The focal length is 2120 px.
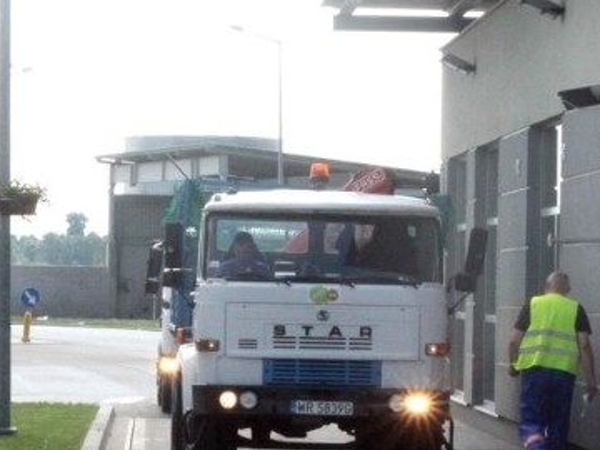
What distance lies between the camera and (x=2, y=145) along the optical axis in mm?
21389

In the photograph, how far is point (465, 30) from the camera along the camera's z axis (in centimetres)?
2709

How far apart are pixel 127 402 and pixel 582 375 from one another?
11103 mm

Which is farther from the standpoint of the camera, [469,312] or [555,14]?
[469,312]

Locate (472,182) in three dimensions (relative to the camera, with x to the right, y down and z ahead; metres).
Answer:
(2.19, -0.54, 26.81)

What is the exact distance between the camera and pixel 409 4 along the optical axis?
91.8 ft

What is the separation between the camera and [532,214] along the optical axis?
22.7m

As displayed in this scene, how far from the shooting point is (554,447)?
16696 millimetres

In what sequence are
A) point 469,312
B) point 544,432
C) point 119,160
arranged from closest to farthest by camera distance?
1. point 544,432
2. point 469,312
3. point 119,160

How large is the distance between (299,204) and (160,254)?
308 inches

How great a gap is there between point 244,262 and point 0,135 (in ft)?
14.8

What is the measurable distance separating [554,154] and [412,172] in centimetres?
3412

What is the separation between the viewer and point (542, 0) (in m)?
20.9

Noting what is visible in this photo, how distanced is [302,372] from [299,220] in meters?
1.39

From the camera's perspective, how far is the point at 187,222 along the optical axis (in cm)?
2402

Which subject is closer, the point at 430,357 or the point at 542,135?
the point at 430,357

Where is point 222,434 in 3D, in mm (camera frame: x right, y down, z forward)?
(-655, 1767, 17878)

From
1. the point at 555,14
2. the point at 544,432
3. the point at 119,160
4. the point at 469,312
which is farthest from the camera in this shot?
the point at 119,160

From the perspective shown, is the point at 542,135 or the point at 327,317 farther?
the point at 542,135

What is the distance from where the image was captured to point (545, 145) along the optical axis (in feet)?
74.0

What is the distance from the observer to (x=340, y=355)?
1739 centimetres

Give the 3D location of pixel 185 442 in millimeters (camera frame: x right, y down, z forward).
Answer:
(-1031, 1964, 19119)

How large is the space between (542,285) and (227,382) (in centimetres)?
617
